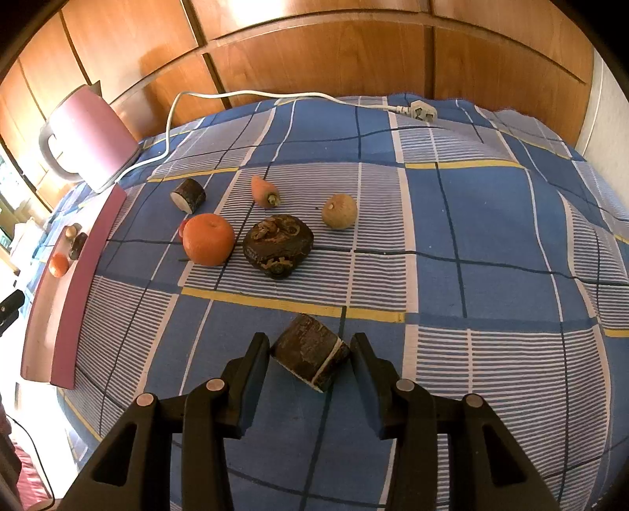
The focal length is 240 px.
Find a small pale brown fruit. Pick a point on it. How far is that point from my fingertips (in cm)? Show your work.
Where the fingertips would meet: at (311, 341), depth ≈ 12.9 cm
Small pale brown fruit: at (339, 213), depth ≈ 16.2 cm
Ahead = object depth − fingertip depth = 16.2 − 12.9 = 3.3 cm
Right of the fingertips ≈ 2.0 cm
Down from the fingertips ≈ -7.8 cm
Straight-line distance = √(ahead² + right² + down²) = √(3.3² + 2.0² + (-7.8)²) = 8.7 cm
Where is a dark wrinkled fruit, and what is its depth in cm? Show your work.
Pixel: (278, 242)
Opposite edges: (256, 267), (299, 219)
Size in pixels = √((299 − 256)² + (267 − 219)²) = 64 px
Actual size ≈ 4.3 cm
Distance from the camera = focal length × actual size / size in pixels = 240 × 4.3 / 64 = 16.1 cm
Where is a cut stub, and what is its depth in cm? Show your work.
Pixel: (306, 348)
Opposite edges: (283, 331), (336, 370)
Size in pixels = √((336 − 283)² + (370 − 331)²) = 66 px
Actual size ≈ 3.0 cm
Distance from the camera = focal length × actual size / size in pixels = 240 × 3.0 / 66 = 10.9 cm
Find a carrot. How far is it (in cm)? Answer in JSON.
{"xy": [265, 192], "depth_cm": 19.1}
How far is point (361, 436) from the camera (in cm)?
10.1
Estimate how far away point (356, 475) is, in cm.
8.8
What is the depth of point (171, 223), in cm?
22.0
